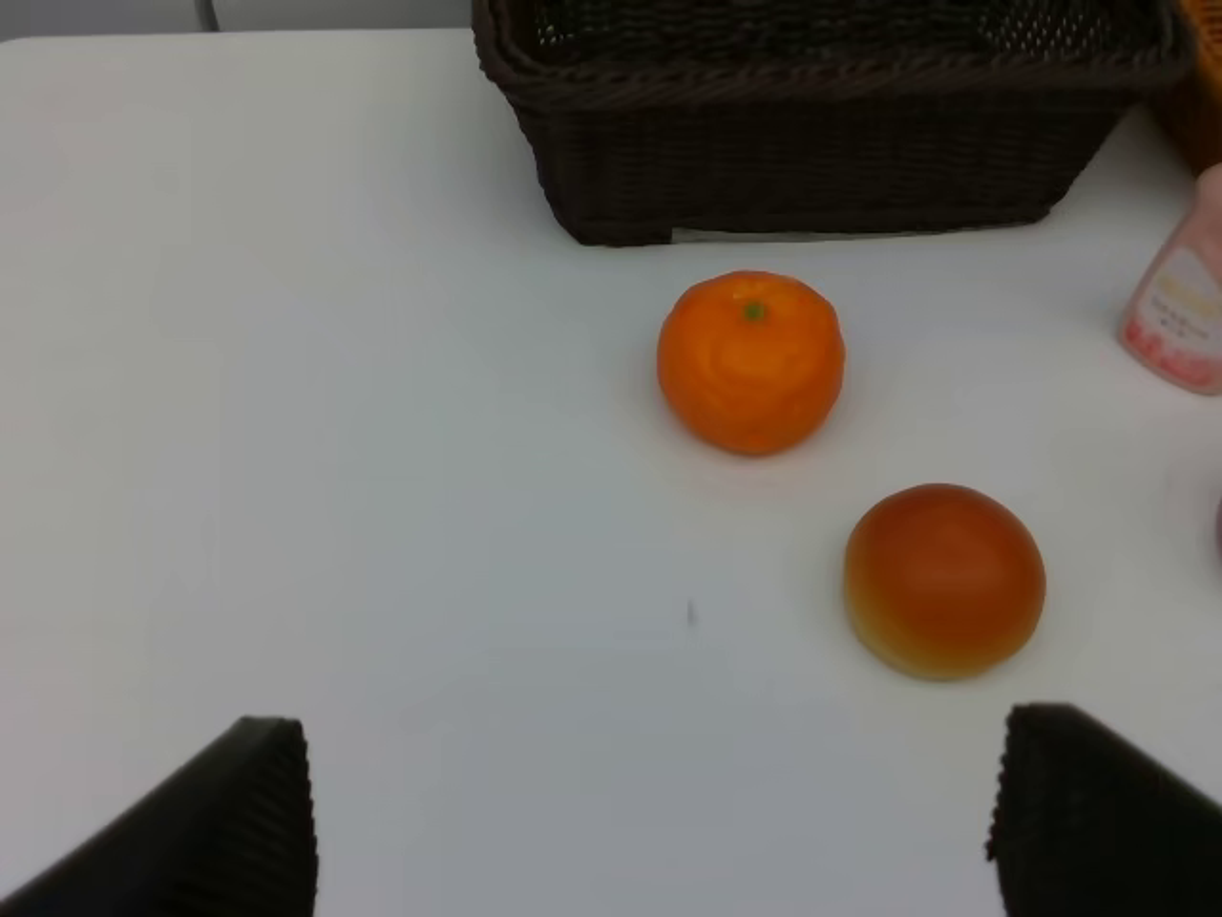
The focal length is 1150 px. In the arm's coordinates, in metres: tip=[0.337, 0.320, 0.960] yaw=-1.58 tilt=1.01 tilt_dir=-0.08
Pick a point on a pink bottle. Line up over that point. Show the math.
Pink bottle: pixel (1175, 308)
Going straight down, the gripper lands: below the image
Gap right in the image ≈ 0.226 m
Gap up in the image ≈ 0.249 m
Image right, in the arm's axes = (cos(yaw), sin(yaw)) = (cos(-1.58), sin(-1.58)) = (-0.009, -1.000)
Image up, in the arm's axes = (-sin(yaw), cos(yaw)) = (1.000, -0.009)
Move = gap right × image right + gap up × image up = 0.226 × (-0.009, -1.000) + 0.249 × (1.000, -0.009) = (0.247, -0.228) m
Target = tip + move = (0.337, 0.320) + (0.247, -0.228) = (0.584, 0.092) m
Length of the move = √(0.247² + (-0.228)²) = 0.336 m
Lined up before moving (within 0.02 m)? 0.336 ≥ 0.02, so no
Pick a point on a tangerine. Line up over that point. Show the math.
Tangerine: pixel (749, 362)
Going straight down, the gripper lands: below the image
Gap right in the image ≈ 0.064 m
Gap up in the image ≈ 0.220 m
Image right, in the arm's axes = (cos(yaw), sin(yaw)) = (cos(-1.58), sin(-1.58)) = (-0.009, -1.000)
Image up, in the arm's axes = (-sin(yaw), cos(yaw)) = (1.000, -0.009)
Move = gap right × image right + gap up × image up = 0.064 × (-0.009, -1.000) + 0.220 × (1.000, -0.009) = (0.219, -0.066) m
Target = tip + move = (0.337, 0.320) + (0.219, -0.066) = (0.556, 0.254) m
Length of the move = √(0.219² + (-0.066)²) = 0.229 m
Lined up before moving (within 0.02 m)? 0.229 ≥ 0.02, so no
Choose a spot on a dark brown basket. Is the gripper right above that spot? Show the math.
Dark brown basket: pixel (821, 115)
Going straight down, the gripper lands: below the image
Gap right in the image ≈ 0.092 m
Gap up in the image ≈ 0.316 m
Image right, in the arm's axes = (cos(yaw), sin(yaw)) = (cos(-1.58), sin(-1.58)) = (-0.009, -1.000)
Image up, in the arm's axes = (-sin(yaw), cos(yaw)) = (1.000, -0.009)
Move = gap right × image right + gap up × image up = 0.092 × (-0.009, -1.000) + 0.316 × (1.000, -0.009) = (0.315, -0.095) m
Target = tip + move = (0.337, 0.320) + (0.315, -0.095) = (0.652, 0.225) m
Length of the move = √(0.315² + (-0.095)²) = 0.329 m
Lined up (within 0.02 m)? 0.329 ≥ 0.02, so no
